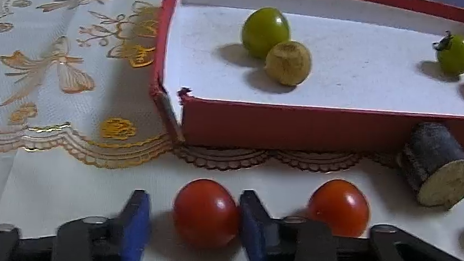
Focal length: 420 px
[request] Suppose the image were accidentally flipped horizontally. Would the green tomato at <267, 28> then show up to the left or right of the green fruit at <455, 55>?
[reply] right
[request] Moving straight at a fixed speed, which of the green fruit at <455, 55> or the red cherry tomato at <205, 211> would take the camera fewer seconds to touch?
[reply] the red cherry tomato
[request] Which way, left or right in the camera view, would the green tomato at <267, 28> need to slide to close the horizontal gap with the green fruit at <455, 55>?
[reply] right
[request] To slide the red cherry tomato at <205, 211> away from the small yellow fruit at <288, 60>, which way should I push it, left or right, from the camera's view?
[reply] left
[request] If you crop this photo from the top edge downward, is the red cherry tomato at <205, 211> the last of the two to be cut away, compared with the small yellow fruit at <288, 60>?
[reply] yes
